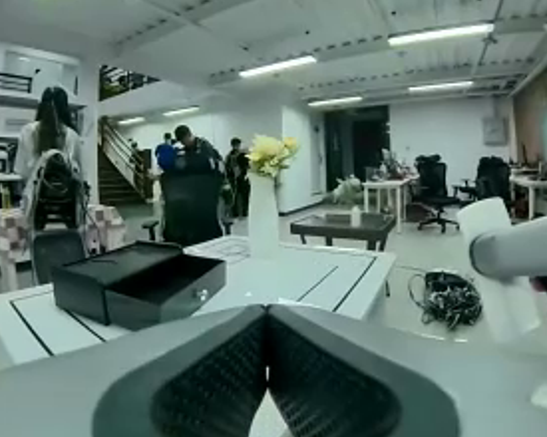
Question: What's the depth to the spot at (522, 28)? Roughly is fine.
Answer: Approx. 2.8 m

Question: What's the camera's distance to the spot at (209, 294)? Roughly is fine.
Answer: Approx. 0.6 m

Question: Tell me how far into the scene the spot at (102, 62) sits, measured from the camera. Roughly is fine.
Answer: Approx. 3.5 m

